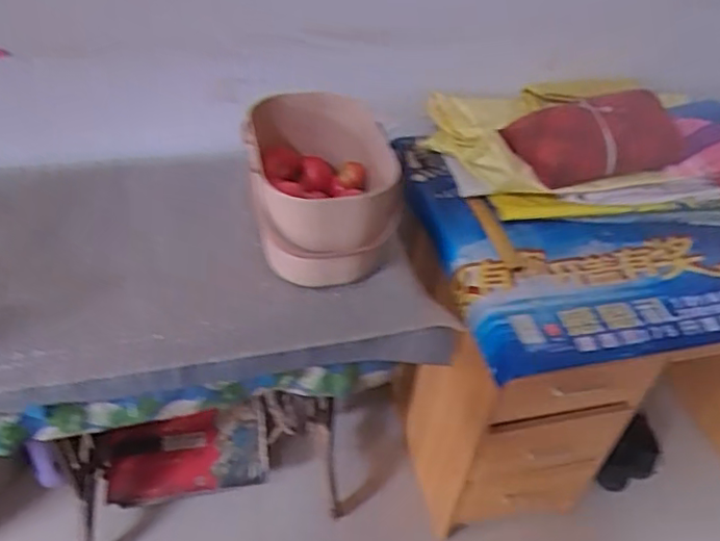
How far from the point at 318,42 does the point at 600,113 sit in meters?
0.48

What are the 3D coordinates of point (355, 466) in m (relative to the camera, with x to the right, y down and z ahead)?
(-0.011, 0.462, 1.494)

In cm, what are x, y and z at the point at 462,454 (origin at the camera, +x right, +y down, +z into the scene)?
(19.7, 35.4, 122.3)

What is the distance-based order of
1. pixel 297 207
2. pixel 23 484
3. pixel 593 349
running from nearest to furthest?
pixel 297 207, pixel 593 349, pixel 23 484

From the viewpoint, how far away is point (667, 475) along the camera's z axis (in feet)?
5.72

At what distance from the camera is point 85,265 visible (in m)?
0.91

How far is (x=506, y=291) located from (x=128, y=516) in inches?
35.83

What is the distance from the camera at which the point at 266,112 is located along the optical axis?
0.97 metres

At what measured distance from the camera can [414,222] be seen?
1.06 meters

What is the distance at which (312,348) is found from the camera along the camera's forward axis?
0.88 metres

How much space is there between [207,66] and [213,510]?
2.988 feet

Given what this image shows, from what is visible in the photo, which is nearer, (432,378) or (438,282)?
(438,282)

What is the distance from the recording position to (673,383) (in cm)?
161.5

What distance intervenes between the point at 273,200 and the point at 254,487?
81.6 cm

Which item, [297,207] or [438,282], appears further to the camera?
[438,282]

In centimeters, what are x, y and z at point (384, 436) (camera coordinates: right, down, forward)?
(6.0, 40.6, 155.2)

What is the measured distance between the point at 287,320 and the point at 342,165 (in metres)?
0.27

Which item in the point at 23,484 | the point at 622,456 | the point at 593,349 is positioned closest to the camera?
the point at 593,349

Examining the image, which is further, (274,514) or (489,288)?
(274,514)

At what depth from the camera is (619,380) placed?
1.04 m

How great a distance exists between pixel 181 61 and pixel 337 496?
0.96 m

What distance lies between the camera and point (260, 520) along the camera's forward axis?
137.4cm

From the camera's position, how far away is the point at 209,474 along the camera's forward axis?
1373 mm
